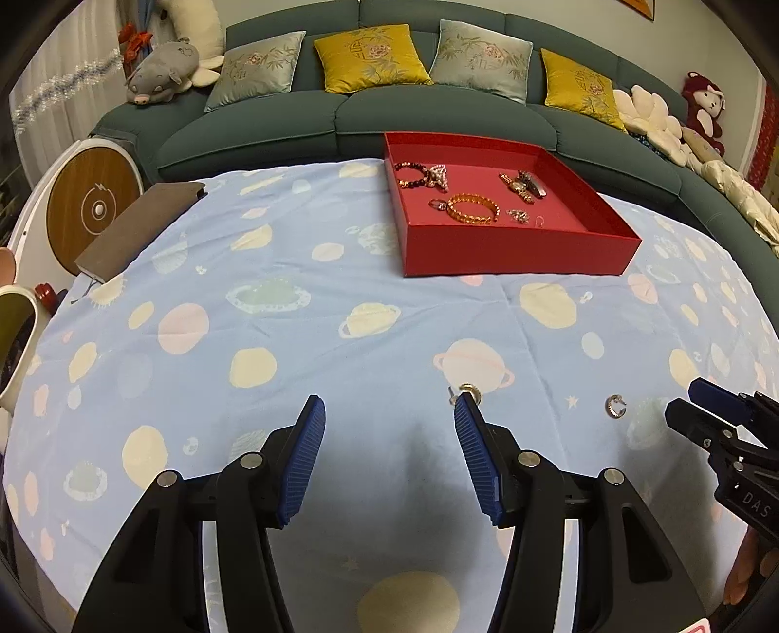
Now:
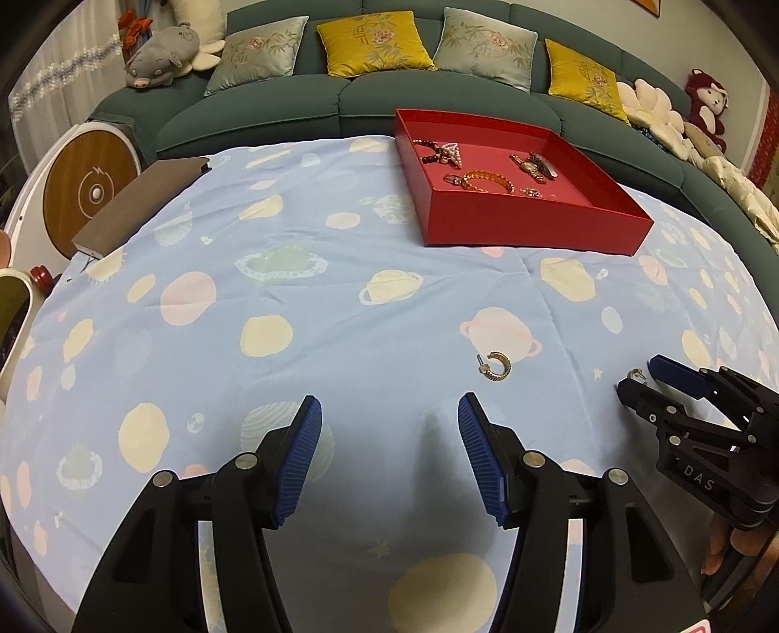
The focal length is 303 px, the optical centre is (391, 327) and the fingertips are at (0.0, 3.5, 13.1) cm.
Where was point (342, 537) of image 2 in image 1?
[325, 549]
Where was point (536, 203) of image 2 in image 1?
[517, 231]
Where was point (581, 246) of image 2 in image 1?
[565, 269]
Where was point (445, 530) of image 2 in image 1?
[418, 547]
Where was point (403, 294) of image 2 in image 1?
[381, 327]
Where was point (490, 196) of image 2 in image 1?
[467, 228]
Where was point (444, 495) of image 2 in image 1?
[418, 515]
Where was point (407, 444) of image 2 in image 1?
[384, 469]
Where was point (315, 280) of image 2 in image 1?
[299, 313]
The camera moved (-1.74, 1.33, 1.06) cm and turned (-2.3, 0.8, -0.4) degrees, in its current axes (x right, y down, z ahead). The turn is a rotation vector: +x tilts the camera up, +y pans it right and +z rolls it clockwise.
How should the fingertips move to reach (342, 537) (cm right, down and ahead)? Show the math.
Same point in image 1: (325, 549)
Lens distortion: too large to triangulate
Estimated depth ~ 11.4 cm
Right of the camera ~ -2.3 cm
Down from the camera ~ 9.7 cm
Offset = (right, down, depth) - fingertips = (-2.3, 9.7, 11.4) - (0.0, 3.5, 13.1) = (-2.3, 6.2, -1.7) cm
Between the fingers? no
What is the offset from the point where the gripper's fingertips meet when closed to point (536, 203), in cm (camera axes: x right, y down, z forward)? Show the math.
Same point in image 1: (517, 231)
Lens distortion: too large to triangulate
Estimated depth ~ 19.3 cm
Right of the camera ~ 10.8 cm
Down from the camera ~ -9.2 cm
Offset = (right, down, depth) - fingertips = (10.8, -9.2, 19.3) - (0.0, 3.5, 13.1) = (10.8, -12.7, 6.2) cm
Between the fingers? no
